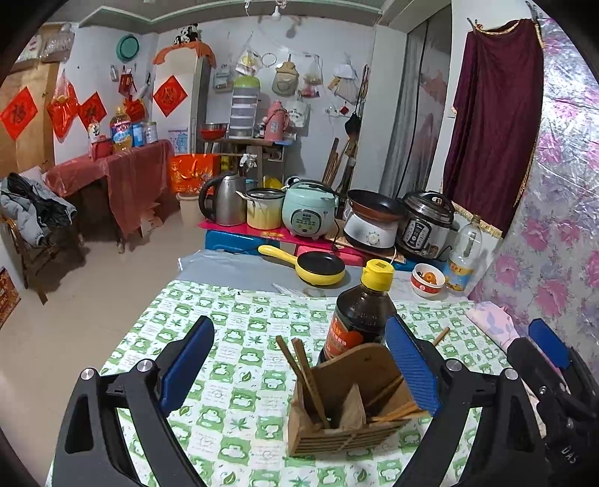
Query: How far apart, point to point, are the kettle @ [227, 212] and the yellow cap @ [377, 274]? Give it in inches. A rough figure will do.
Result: 33
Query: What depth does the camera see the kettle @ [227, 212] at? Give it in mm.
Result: 930
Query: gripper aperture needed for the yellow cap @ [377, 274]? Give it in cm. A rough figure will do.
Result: 3
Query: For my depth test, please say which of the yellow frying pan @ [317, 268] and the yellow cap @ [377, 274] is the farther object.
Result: yellow frying pan
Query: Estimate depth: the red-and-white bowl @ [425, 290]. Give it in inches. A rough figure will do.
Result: 25
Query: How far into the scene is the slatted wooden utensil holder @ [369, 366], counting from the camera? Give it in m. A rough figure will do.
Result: 0.23
